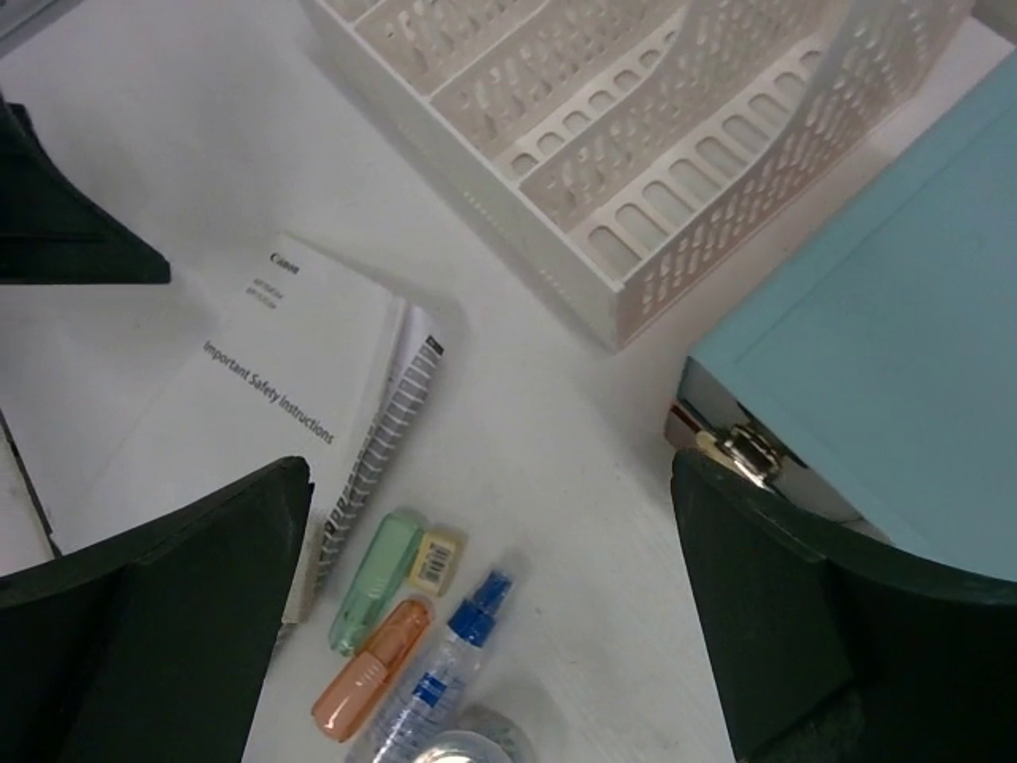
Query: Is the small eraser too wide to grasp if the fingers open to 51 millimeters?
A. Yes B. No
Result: B. No
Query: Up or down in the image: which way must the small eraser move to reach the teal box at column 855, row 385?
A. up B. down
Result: A. up
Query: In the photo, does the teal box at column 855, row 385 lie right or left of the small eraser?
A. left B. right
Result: B. right
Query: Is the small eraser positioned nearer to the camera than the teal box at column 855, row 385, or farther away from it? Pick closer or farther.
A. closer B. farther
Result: B. farther
